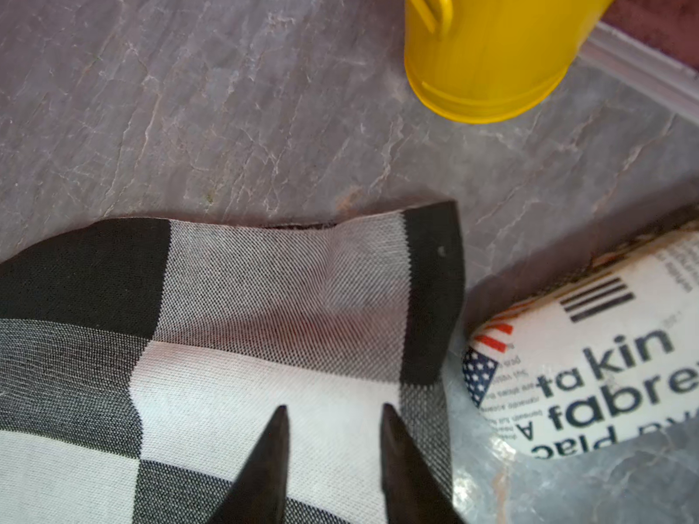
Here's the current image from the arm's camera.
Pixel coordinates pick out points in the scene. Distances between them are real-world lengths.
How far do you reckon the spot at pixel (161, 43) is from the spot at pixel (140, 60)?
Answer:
Estimated: 24 mm.
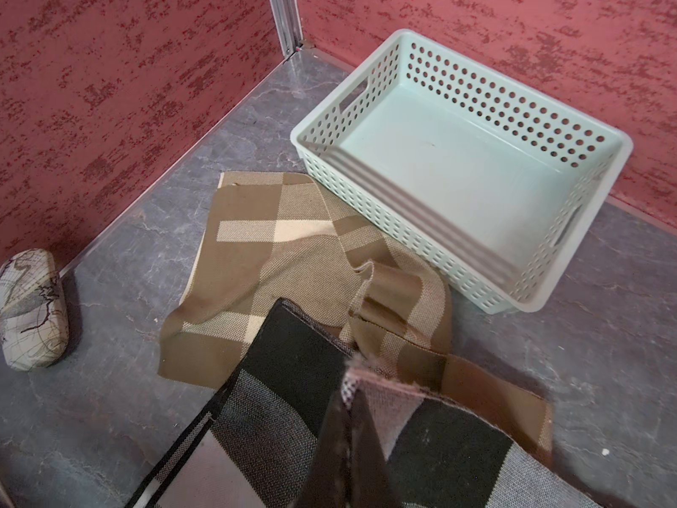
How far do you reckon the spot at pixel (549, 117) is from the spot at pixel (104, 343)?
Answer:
Estimated: 649 mm.
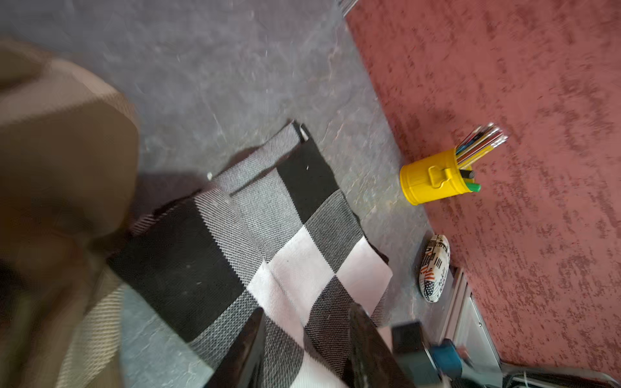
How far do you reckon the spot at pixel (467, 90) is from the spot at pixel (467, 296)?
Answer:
Estimated: 481 mm.
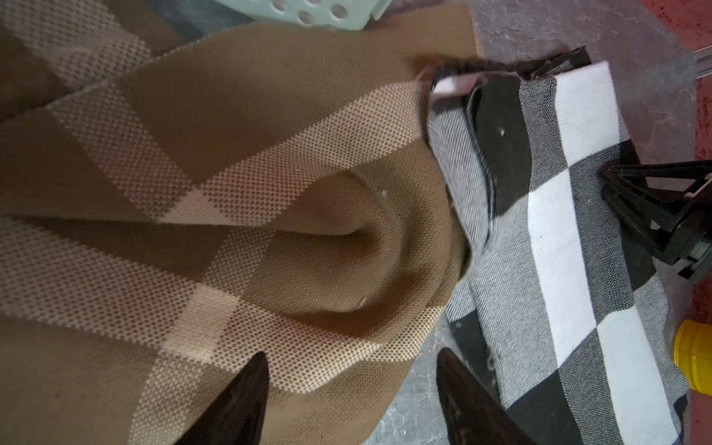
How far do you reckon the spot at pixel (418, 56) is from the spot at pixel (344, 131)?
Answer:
Estimated: 69 mm.
